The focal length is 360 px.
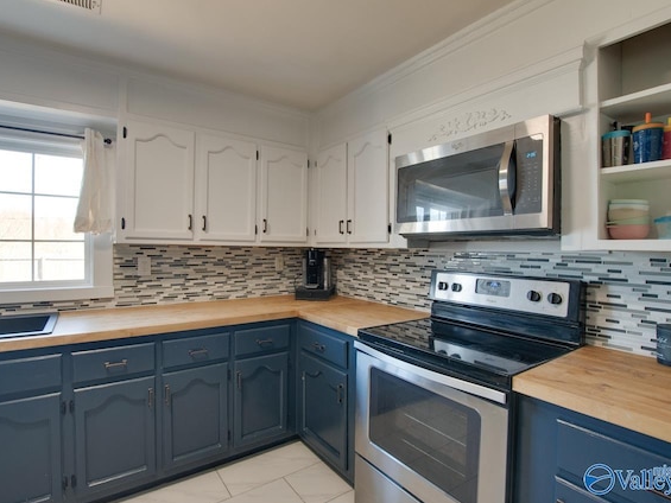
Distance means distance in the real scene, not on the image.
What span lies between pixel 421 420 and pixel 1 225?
7.86 ft

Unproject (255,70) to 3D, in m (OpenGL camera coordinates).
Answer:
(-0.46, 1.03, -2.05)

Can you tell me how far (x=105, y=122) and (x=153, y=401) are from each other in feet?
5.22

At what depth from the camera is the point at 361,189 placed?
2.24 m

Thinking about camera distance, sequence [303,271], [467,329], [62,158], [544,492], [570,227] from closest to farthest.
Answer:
[544,492] → [570,227] → [467,329] → [62,158] → [303,271]

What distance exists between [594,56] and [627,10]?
14cm

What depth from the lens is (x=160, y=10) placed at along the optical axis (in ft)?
4.95

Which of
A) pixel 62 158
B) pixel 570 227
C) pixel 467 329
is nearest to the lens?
pixel 570 227

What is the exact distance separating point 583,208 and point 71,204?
2.62m

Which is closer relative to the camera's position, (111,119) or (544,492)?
(544,492)

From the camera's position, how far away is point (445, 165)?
5.62ft

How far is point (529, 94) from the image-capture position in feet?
4.81

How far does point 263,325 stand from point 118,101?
59.1 inches

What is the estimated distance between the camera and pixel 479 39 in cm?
165

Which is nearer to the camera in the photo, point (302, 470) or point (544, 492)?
point (544, 492)

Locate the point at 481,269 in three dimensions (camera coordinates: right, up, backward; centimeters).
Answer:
(73, -9, -187)

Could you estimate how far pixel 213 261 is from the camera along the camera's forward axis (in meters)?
2.53

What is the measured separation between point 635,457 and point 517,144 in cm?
106

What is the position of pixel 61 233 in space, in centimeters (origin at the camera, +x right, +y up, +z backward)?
(-165, 11, -211)

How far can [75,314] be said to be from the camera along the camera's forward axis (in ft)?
6.44

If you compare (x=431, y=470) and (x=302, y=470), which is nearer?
(x=431, y=470)

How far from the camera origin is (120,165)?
78.2 inches

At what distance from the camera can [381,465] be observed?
5.18 feet
